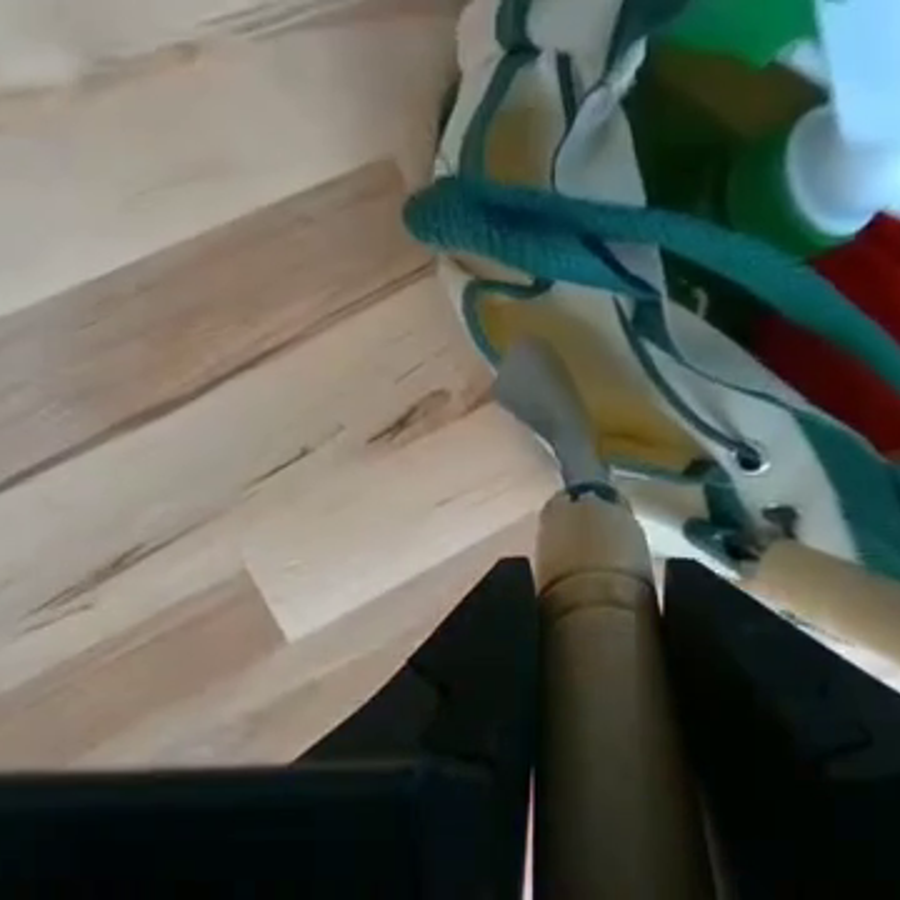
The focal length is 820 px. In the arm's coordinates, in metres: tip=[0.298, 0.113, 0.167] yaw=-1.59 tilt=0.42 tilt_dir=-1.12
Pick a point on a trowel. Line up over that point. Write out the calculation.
Trowel: at (591, 541)
Spot straight below the gripper: (364, 420)
Gap right in the picture: about -0.004 m
Gap up in the picture: about 0.008 m (measured parallel to the ground, though from here the point appears below the landing spot)
Picture right, in the arm's axes = (cos(yaw), sin(yaw)) = (cos(-1.59), sin(-1.59)) = (-0.019, -1.000)
Picture up, in the arm's axes = (-sin(yaw), cos(yaw)) = (1.000, -0.019)
Move = gap right * picture right + gap up * picture up = -0.004 * (-0.019, -1.000) + 0.008 * (1.000, -0.019) = (0.008, 0.004) m
New position = tip + move = (0.298, 0.113) + (0.008, 0.004) = (0.306, 0.117) m
Distance to move = sqrt(0.008^2 + 0.004^2) = 0.009 m
Lined up already (within 0.02 m)? 0.009 < 0.02, so yes
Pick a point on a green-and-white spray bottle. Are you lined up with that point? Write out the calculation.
Green-and-white spray bottle: at (891, 113)
Spot straight below the gripper: (364, 420)
Gap right in the picture: about 0.072 m
Gap up in the picture: about 0.073 m
Picture right, in the arm's axes = (cos(yaw), sin(yaw)) = (cos(-1.59), sin(-1.59)) = (-0.019, -1.000)
Picture up, in the arm's axes = (-sin(yaw), cos(yaw)) = (1.000, -0.019)
Move = gap right * picture right + gap up * picture up = 0.072 * (-0.019, -1.000) + 0.073 * (1.000, -0.019) = (0.072, -0.073) m
New position = tip + move = (0.298, 0.113) + (0.072, -0.073) = (0.370, 0.040) m
Distance to move = sqrt(0.072^2 + (-0.073)^2) = 0.103 m
Lined up (within 0.02 m)? 0.103 >= 0.02, so no
